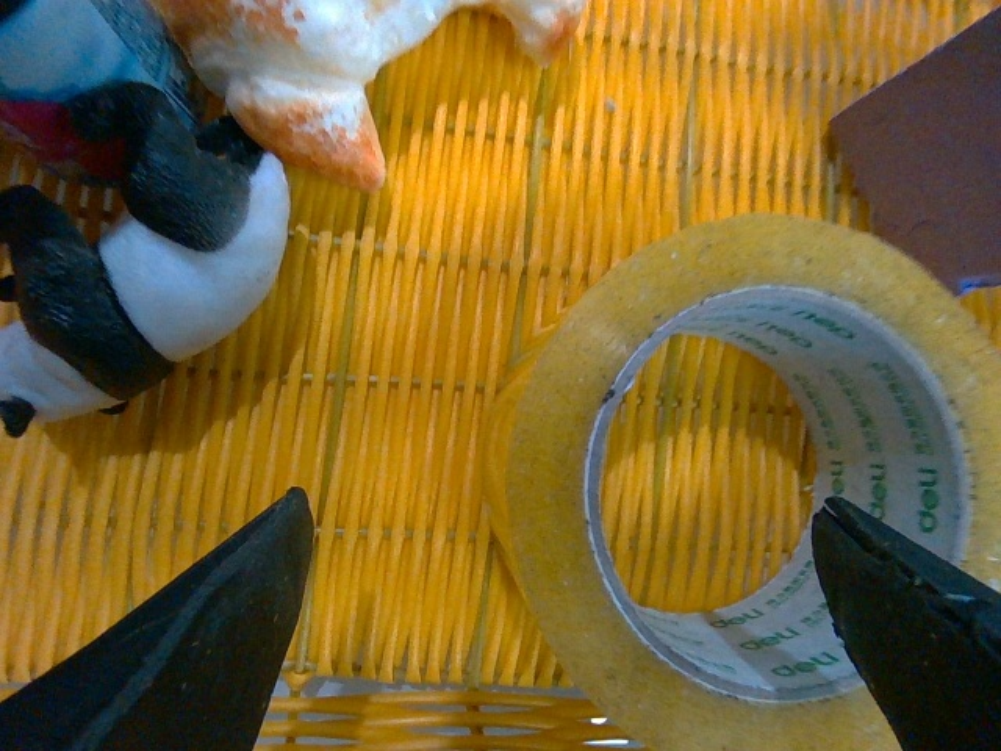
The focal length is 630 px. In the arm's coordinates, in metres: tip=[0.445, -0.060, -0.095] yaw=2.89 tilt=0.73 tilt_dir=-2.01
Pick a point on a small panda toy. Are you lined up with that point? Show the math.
Small panda toy: pixel (166, 274)
Spot straight below the gripper: (532, 513)
Error right in the picture: about -0.073 m
Error up in the picture: about 0.045 m
Picture right, in the arm's axes = (cos(yaw), sin(yaw)) = (cos(2.89), sin(2.89)) = (-0.969, 0.249)
Picture up, in the arm's axes = (-sin(yaw), cos(yaw)) = (-0.249, -0.969)
Move = error right * picture right + error up * picture up = -0.073 * (-0.969, 0.249) + 0.045 * (-0.249, -0.969) = (0.060, -0.062) m
Target = tip + move = (0.445, -0.060) + (0.060, -0.062) = (0.505, -0.122) m
Length of the move = sqrt(0.060^2 + (-0.062)^2) = 0.086 m
Lined up (within 0.02 m)? 0.086 >= 0.02, so no
